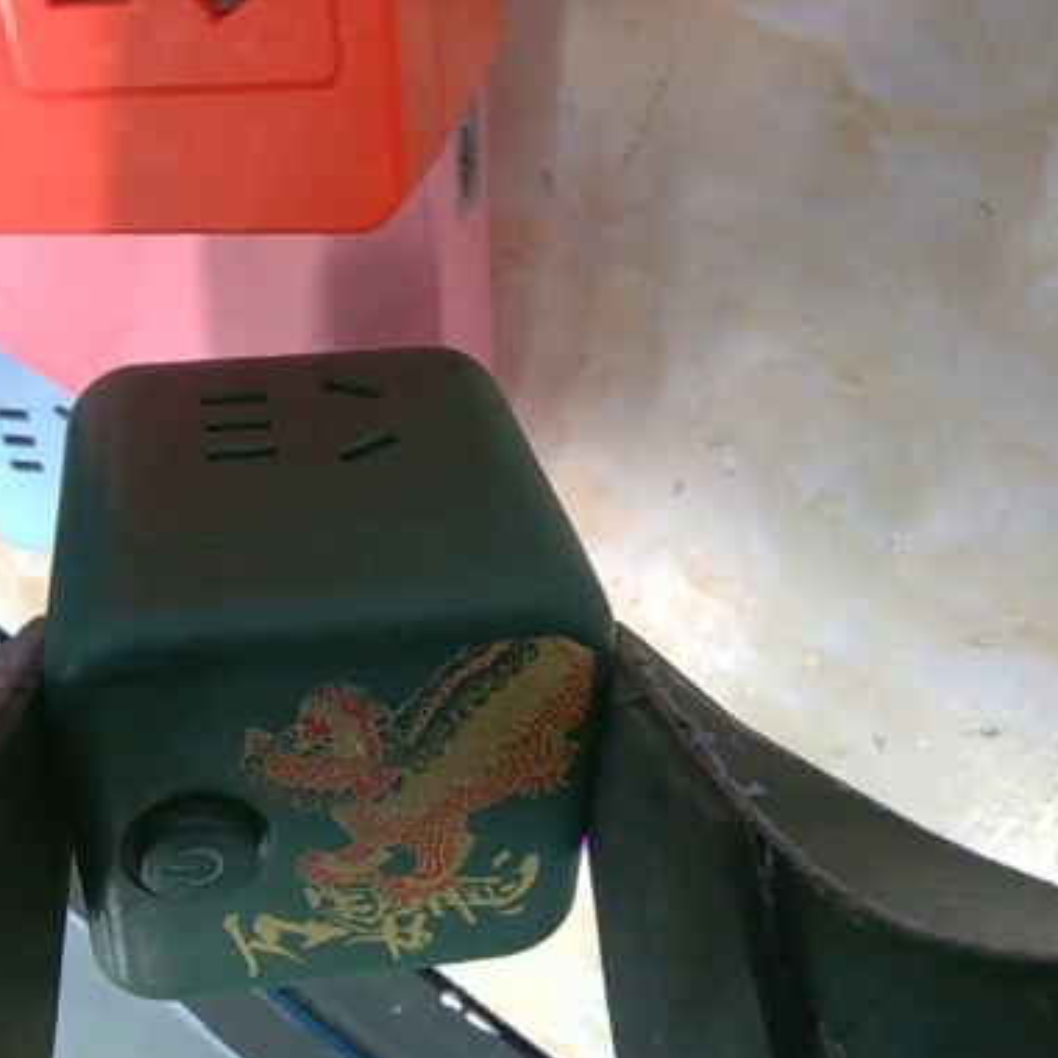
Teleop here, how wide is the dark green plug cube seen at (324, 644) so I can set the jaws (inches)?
About 2.1 in.
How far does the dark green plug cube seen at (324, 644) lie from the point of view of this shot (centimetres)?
About 11.2 cm.
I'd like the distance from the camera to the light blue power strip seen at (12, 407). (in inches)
About 9.9 in.
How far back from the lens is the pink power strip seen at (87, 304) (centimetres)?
About 19.4 cm.
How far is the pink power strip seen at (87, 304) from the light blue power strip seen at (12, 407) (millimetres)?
About 67 mm.
